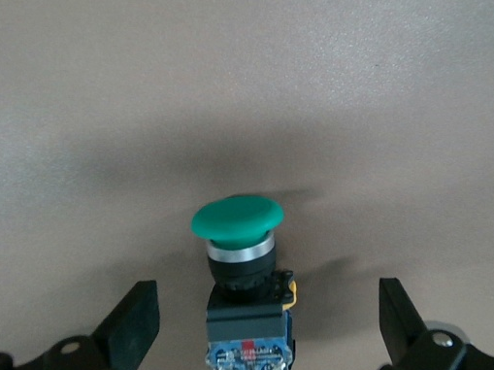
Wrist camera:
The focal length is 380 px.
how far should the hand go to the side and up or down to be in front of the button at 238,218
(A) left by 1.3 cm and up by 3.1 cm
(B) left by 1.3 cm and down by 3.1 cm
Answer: A
